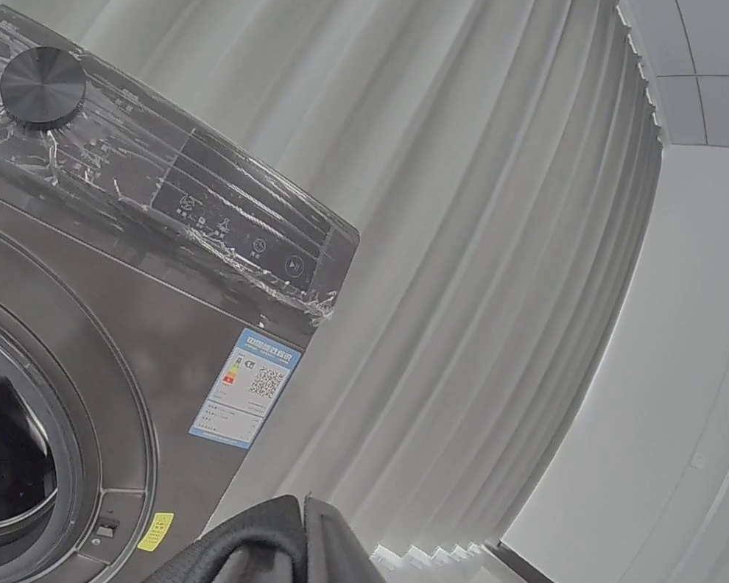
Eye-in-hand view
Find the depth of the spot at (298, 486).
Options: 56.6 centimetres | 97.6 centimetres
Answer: 97.6 centimetres
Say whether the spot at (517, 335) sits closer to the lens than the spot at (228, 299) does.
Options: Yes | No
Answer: No
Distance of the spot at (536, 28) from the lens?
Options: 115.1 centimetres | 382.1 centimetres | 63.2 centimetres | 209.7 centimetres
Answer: 115.1 centimetres
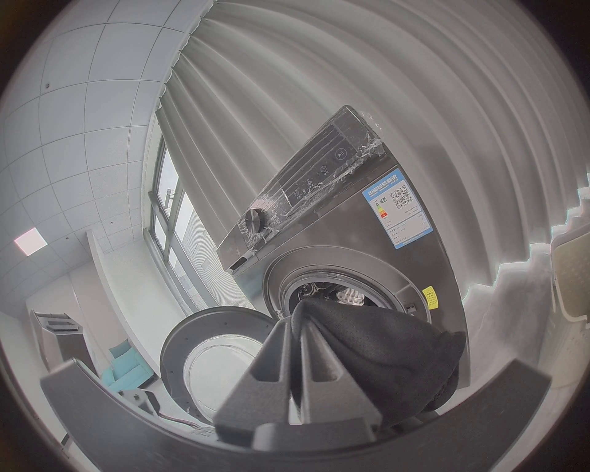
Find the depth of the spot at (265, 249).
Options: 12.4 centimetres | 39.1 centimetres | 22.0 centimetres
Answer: 39.1 centimetres
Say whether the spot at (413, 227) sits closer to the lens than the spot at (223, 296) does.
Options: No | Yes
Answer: Yes
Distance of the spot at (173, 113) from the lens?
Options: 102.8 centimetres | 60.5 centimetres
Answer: 102.8 centimetres
